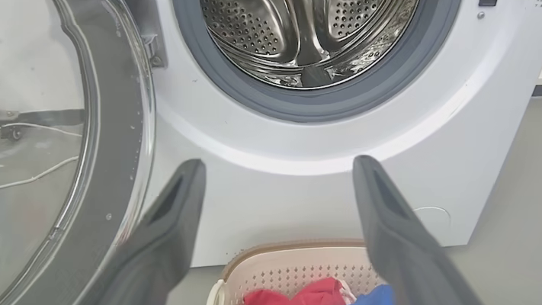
Q1. Compare the depth of the washing machine door at 108,107 and the white washing machine at 482,107; which is closer to the camera?
A1. the washing machine door

Q2. The point at 235,302 — depth?
A2. It's about 543mm away.

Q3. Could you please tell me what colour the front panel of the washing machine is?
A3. The front panel of the washing machine is white.

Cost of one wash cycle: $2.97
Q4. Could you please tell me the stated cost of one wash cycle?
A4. The stated cost of one wash cycle is $2.97.

Q5. How much distance separates the camera from the cream laundry basket at 218,290?
A5. 491mm, roughly.

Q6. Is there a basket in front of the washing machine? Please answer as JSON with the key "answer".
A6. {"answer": "yes"}

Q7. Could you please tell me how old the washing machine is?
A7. I'm sorry, but I can't tell the washing machine's age from the photo.

